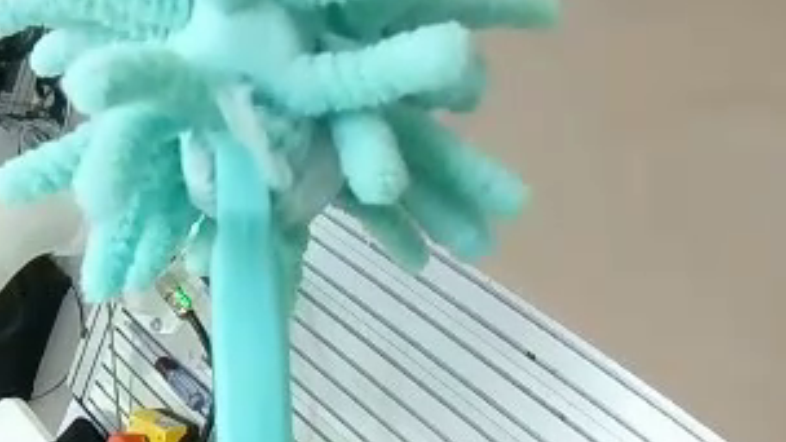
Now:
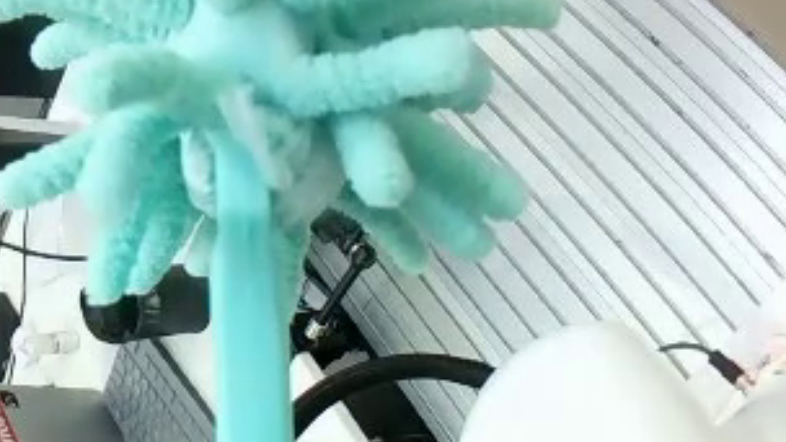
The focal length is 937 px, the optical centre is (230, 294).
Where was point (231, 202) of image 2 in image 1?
moved
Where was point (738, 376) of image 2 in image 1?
out of view
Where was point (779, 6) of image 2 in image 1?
[637, 302]
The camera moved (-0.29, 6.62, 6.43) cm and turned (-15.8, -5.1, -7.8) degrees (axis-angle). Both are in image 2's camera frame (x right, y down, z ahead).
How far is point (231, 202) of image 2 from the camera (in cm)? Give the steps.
Match in image 1: it moved, so can't triangulate
Depth by eye ≈ 12.7 cm
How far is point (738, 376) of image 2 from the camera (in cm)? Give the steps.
Match in image 1: out of view, so can't triangulate
Depth by eye ≈ 53.0 cm
